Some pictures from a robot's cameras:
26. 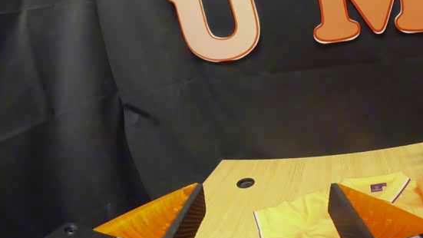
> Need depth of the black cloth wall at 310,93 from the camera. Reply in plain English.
Roughly 63.8 cm.
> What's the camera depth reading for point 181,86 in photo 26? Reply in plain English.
It's roughly 82.7 cm from the lens.
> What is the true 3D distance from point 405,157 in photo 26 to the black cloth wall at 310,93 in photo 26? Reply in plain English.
I get 36.3 cm.
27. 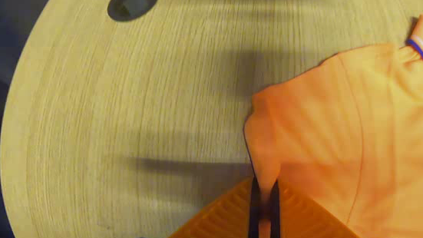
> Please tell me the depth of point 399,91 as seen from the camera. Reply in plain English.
About 16.0 cm.
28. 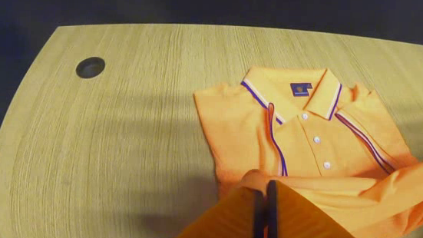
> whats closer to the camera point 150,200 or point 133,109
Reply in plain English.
Pretty sure it's point 150,200.
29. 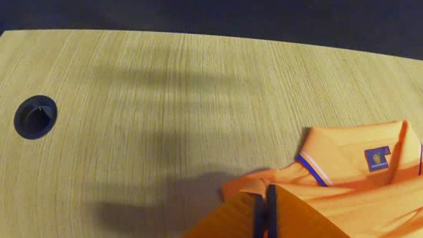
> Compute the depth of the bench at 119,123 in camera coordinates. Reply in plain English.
That's 26.2 cm.
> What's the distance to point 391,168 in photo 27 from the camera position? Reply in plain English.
Looks like 15.3 cm.
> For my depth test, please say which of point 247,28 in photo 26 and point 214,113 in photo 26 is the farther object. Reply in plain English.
Point 214,113 in photo 26, I'd say.
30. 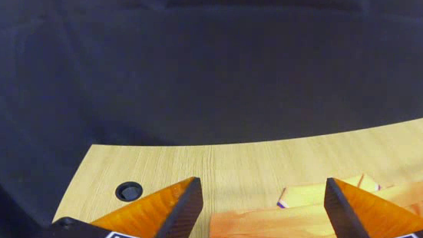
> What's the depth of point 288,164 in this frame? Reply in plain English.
Close to 48.1 cm.
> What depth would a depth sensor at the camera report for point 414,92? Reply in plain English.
About 40.6 cm from the camera.
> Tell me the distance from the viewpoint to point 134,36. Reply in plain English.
39.4 cm, roughly.
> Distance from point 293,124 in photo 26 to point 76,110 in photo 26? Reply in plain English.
About 72.0 cm, straight-line.
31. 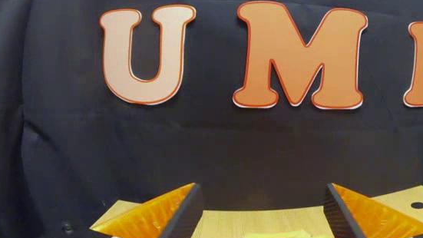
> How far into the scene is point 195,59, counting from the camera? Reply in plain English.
55.7 cm.
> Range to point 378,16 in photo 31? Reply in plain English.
Its depth is about 45.5 cm.
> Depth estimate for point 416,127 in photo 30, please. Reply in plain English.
About 44.9 cm from the camera.
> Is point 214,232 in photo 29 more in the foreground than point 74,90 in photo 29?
yes
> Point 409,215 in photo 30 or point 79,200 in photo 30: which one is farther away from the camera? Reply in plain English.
The farther one is point 79,200 in photo 30.
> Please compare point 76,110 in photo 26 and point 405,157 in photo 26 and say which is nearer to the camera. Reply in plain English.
The nearer one is point 405,157 in photo 26.
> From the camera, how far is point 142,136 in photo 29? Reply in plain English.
About 25.8 cm.
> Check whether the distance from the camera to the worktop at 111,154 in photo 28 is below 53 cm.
yes
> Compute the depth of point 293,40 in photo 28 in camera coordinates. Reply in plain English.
Looks like 43.5 cm.
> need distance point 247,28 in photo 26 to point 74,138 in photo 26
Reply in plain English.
Close to 69.4 cm.
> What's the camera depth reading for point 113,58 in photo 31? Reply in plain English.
I'd estimate 58.7 cm.
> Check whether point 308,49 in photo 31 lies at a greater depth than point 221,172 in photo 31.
no
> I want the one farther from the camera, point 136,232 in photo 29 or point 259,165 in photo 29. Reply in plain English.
I think point 259,165 in photo 29.
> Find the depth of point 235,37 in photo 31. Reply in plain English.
Somewhere near 53.0 cm.
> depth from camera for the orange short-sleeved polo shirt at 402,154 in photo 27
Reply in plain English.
Around 15.3 cm.
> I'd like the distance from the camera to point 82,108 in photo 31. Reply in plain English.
It's 64.4 cm away.
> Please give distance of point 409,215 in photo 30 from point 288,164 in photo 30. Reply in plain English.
About 41.0 cm, straight-line.
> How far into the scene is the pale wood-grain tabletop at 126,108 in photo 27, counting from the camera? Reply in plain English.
It's roughly 19.9 cm from the lens.
